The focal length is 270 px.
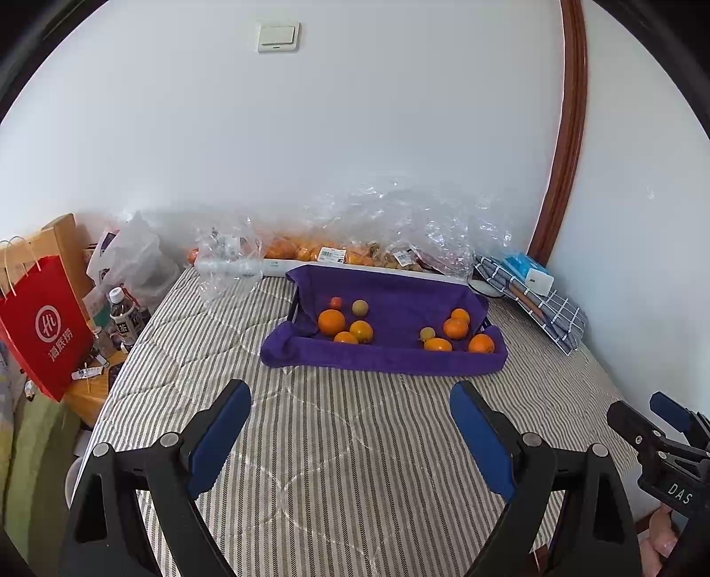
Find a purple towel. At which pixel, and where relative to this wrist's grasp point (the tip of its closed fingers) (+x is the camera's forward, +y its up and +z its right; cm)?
[391,355], offset (21.8, -2.8, 5.3)

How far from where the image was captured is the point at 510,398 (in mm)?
335

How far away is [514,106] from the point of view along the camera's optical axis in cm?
47.2

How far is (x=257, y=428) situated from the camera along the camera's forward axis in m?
0.27

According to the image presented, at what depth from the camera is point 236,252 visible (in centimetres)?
46.1

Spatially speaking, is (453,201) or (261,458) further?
(453,201)

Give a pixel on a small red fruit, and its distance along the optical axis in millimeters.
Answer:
(336, 303), 444 millimeters

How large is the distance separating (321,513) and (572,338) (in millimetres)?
537

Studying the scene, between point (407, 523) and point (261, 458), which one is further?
point (261, 458)

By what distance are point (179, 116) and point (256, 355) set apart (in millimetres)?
584

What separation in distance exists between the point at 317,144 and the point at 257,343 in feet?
1.45

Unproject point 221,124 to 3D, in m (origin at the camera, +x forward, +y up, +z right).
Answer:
(0.462, 0.412, -0.291)

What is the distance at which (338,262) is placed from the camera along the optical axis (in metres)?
0.55

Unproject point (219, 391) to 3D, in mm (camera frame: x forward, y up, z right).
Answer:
(297, -103, -161)

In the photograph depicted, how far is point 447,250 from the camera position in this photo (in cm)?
57.4

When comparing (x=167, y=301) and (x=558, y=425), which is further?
(x=167, y=301)

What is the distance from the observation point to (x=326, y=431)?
27.6cm

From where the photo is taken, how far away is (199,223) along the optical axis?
58.8 centimetres

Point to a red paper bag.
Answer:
[42, 324]

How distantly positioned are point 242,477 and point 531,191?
0.91 meters
